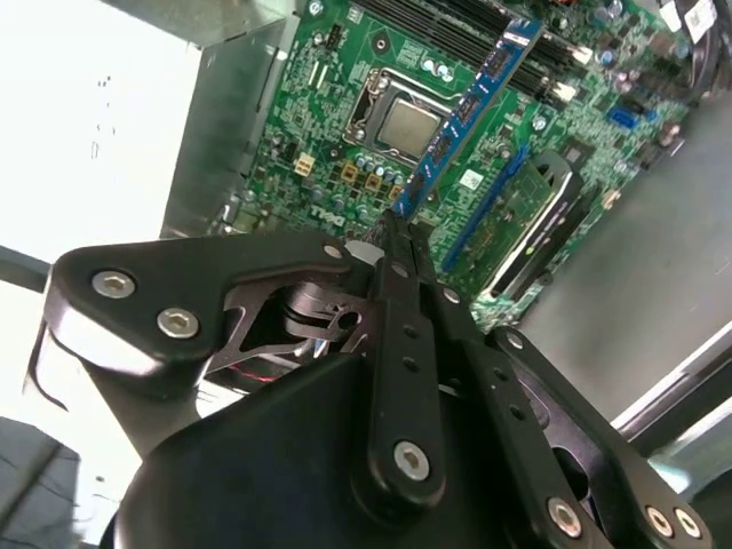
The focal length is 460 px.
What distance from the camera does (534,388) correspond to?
0.111 meters

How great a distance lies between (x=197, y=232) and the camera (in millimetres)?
272

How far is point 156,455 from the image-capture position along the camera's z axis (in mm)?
58

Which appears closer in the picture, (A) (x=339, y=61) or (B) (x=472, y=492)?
(B) (x=472, y=492)

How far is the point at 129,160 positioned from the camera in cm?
17.1

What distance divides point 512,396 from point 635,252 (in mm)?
245

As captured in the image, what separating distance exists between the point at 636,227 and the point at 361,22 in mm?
217

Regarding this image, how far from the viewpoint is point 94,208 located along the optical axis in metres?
0.183

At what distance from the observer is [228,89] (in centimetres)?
20.5

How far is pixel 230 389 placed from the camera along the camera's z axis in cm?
21.8

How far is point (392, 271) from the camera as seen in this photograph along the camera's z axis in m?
0.129

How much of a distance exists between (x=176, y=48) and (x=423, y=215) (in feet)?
0.707

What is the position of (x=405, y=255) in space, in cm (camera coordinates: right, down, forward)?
(1.3, -0.5, 14.5)

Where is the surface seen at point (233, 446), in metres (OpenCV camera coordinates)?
(-0.018, 0.024, 0.063)

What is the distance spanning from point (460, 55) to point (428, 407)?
0.831 ft

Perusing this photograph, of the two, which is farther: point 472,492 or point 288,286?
point 288,286

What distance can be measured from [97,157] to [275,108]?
147 mm

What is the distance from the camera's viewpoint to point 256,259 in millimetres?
99

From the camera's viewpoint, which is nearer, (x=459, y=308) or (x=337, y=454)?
(x=337, y=454)

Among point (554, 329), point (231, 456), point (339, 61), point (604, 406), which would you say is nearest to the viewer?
point (231, 456)

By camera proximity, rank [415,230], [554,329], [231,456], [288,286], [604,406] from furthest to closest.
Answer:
[554,329], [604,406], [415,230], [288,286], [231,456]

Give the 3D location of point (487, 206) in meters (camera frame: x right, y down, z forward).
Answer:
(0.085, -0.045, 0.314)

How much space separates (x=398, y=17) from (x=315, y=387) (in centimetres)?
25.0
